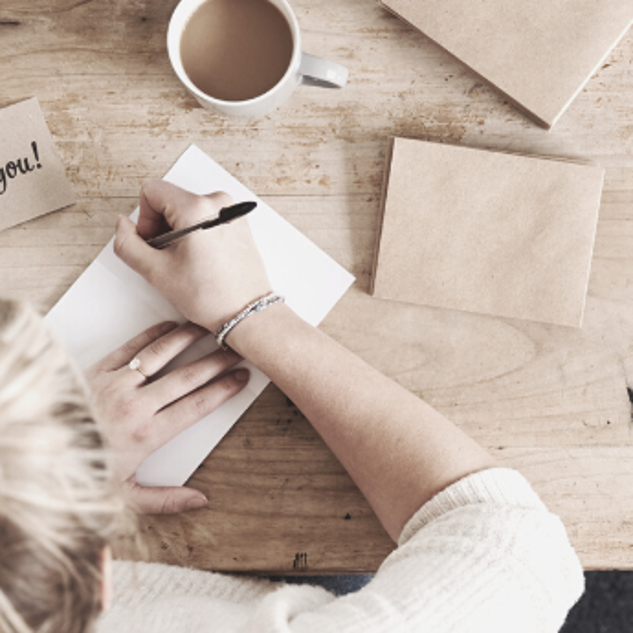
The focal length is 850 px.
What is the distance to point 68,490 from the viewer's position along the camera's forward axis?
44cm

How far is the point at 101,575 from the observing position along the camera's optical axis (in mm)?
496

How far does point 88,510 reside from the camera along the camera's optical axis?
0.45m

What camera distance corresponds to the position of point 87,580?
461mm

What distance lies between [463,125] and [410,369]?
0.77ft

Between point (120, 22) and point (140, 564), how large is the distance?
0.51 m

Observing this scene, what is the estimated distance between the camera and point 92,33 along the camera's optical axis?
0.82 m

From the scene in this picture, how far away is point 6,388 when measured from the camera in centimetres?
43

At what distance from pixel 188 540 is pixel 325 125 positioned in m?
0.41

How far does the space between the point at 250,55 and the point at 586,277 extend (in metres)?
0.37

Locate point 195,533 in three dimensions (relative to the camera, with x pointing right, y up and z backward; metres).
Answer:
(-0.11, -0.20, -0.76)

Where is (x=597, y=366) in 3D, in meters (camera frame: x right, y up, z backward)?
(0.26, -0.05, -0.79)

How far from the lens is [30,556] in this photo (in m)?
0.42

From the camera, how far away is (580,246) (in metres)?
0.80

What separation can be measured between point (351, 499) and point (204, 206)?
0.98 feet

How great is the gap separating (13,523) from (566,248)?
564 mm

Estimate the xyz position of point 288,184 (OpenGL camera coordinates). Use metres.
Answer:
(-0.03, 0.12, -0.81)

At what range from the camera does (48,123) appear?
32.1 inches
